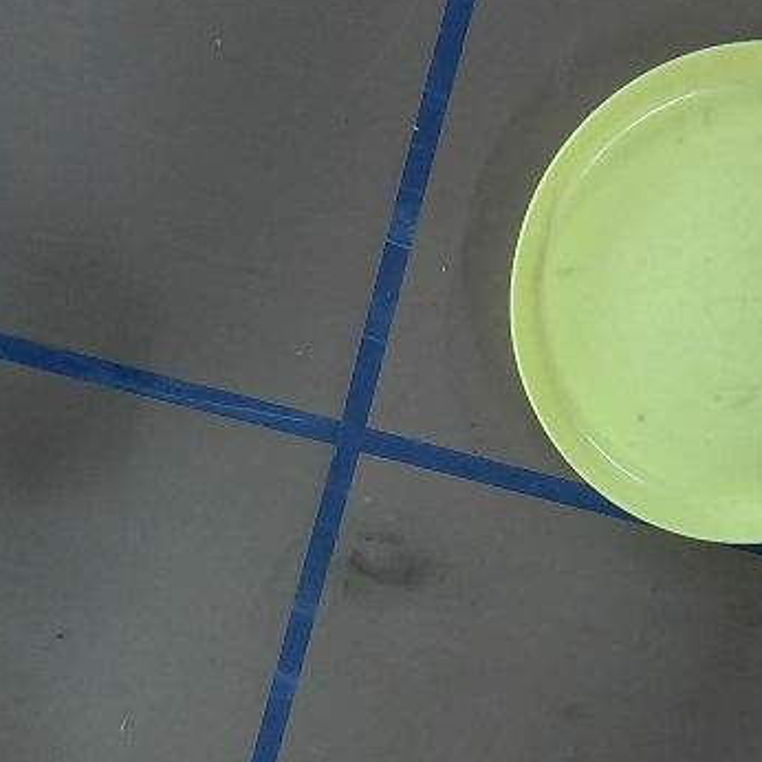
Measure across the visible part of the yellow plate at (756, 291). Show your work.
Actual size ~ 18.5 cm
Edges: (756, 42), (756, 540)
Apparent size = 540 - 42 = 498 px
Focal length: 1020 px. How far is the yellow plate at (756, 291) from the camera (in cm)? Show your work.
Depth = focal length * actual size / apparent size = 1020 * 18.5 / 498 = 37.9 cm
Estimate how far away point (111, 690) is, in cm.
41.8
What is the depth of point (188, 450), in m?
0.403
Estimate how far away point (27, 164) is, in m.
0.384
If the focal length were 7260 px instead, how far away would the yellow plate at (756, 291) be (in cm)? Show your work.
Depth = focal length * actual size / apparent size = 7260 * 18.5 / 498 = 269.7 cm
